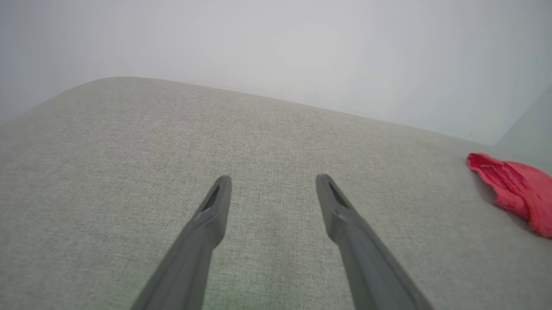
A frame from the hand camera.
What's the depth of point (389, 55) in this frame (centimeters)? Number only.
47.8
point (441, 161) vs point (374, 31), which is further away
point (374, 31)
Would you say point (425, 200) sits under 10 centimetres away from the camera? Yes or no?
no
